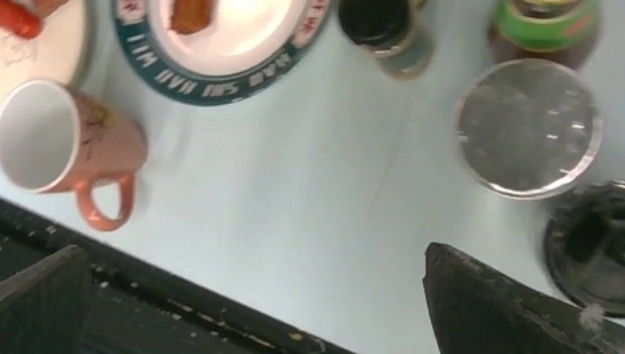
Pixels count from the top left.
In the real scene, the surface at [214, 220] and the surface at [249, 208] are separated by 32 mm, point to point.
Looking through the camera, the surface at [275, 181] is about 440 mm away.
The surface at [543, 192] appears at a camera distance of 243 mm.
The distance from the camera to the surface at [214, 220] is 455 mm.
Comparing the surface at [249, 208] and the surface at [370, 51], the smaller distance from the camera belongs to the surface at [370, 51].
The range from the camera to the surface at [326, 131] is 429 mm.
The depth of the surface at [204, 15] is 451 mm.
